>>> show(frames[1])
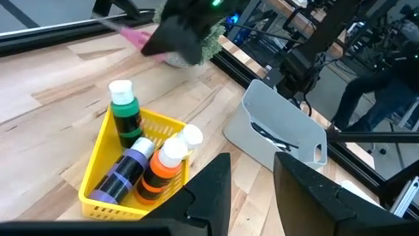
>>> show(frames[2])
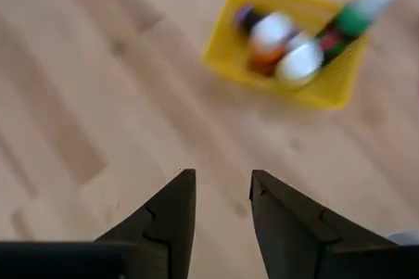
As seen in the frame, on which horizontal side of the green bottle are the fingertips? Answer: Left.
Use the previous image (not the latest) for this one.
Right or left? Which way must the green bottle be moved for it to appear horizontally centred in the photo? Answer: Right.
